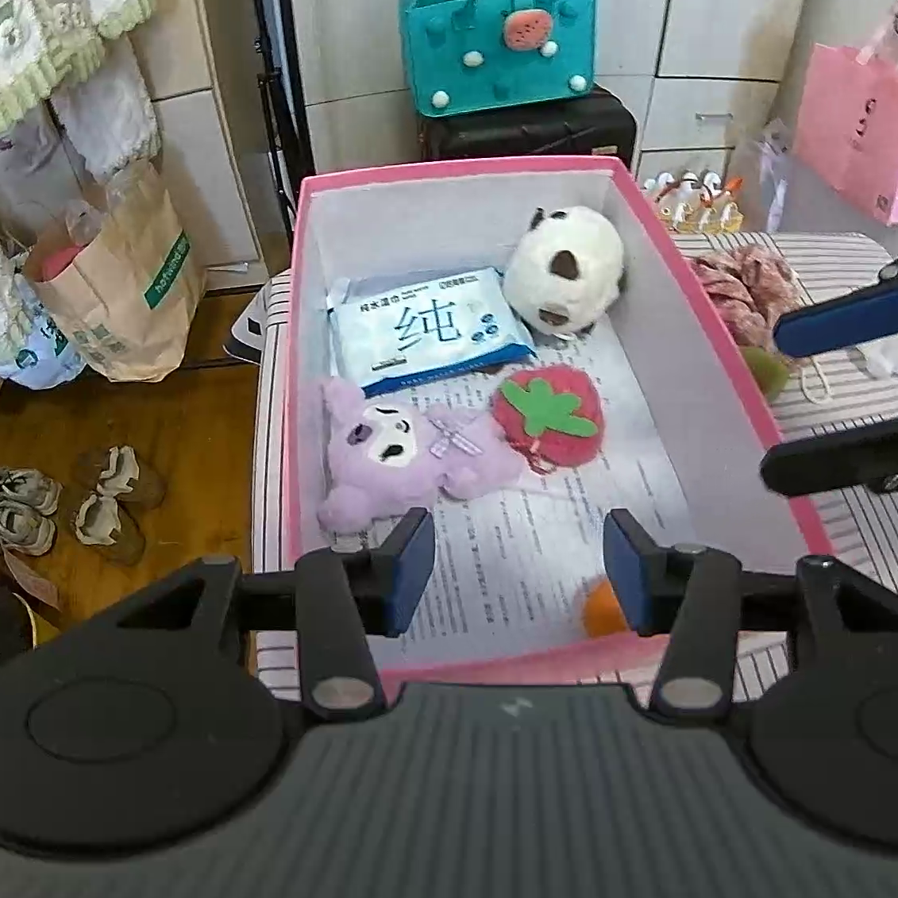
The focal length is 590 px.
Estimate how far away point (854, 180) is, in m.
0.916
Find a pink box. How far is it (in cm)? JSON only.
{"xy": [677, 268], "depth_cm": 30.8}
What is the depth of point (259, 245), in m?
1.250
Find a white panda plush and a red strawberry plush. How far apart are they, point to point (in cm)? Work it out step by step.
White panda plush: at (566, 276), depth ≈ 34.1 cm
Red strawberry plush: at (550, 415), depth ≈ 32.2 cm
Gap across the image ≈ 8.0 cm
Depth gap = 34.1 − 32.2 = 1.9 cm
Total distance = √(gap across the image² + depth gap²) = √(8.0² + 1.9²) = 8.2 cm
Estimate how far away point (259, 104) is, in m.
1.127
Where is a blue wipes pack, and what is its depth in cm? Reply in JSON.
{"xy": [423, 328], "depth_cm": 37.8}
